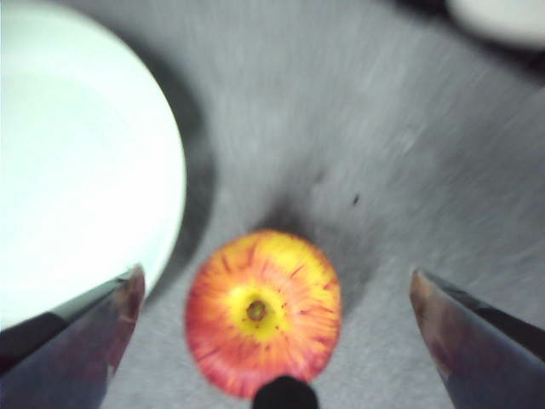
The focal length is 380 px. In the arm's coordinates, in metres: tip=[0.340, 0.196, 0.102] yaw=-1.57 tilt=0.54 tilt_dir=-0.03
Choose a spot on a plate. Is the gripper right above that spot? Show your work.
Plate: at (94, 176)
Where the gripper would land: (277, 276)
Error right in the picture ≈ -0.103 m
Error up in the picture ≈ 0.053 m
Picture right, in the arm's axes = (cos(yaw), sin(yaw)) = (cos(-1.57), sin(-1.57)) = (0.001, -1.000)
Picture up, in the arm's axes = (-sin(yaw), cos(yaw)) = (1.000, 0.001)
Move = error right · picture right + error up · picture up = -0.103 · (0.001, -1.000) + 0.053 · (1.000, 0.001) = (0.053, 0.103) m
New position = tip + move = (0.340, 0.196) + (0.053, 0.103) = (0.393, 0.299) m
Distance to move = √(0.053² + 0.103²) = 0.116 m
Lined up (within 0.02 m)? 0.116 ≥ 0.02, so no
